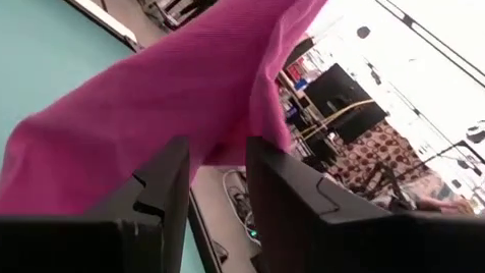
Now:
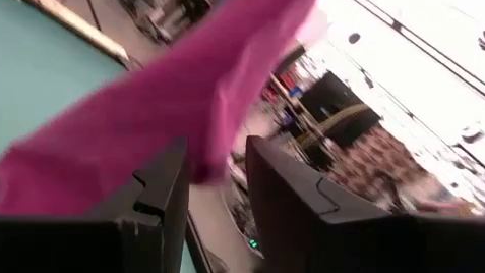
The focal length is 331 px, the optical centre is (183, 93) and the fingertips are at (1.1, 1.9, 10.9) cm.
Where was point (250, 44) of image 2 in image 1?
[279, 21]
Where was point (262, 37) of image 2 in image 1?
[294, 12]
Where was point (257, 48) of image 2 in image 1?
[285, 26]
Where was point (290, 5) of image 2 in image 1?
out of view
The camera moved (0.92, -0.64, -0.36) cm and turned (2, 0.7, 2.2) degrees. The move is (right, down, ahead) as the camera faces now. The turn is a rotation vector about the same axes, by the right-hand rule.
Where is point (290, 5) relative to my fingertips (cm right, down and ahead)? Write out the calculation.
In image 1: out of view, so can't triangulate
Estimated depth ≈ 13.0 cm
Right of the camera = (x - centre x) * depth / focal length = (290 - 183) * 13.0 / 331 = 4.2 cm
Down from the camera = (y - centre y) * depth / focal length = (5 - 93) * 13.0 / 331 = -3.5 cm
From the fingertips = (right, down, depth) - fingertips = (4.2, -3.5, 13.0) - (1.1, 1.9, 10.9) = (3.1, -5.4, 2.1) cm
Would the fingertips close on that exact spot? no
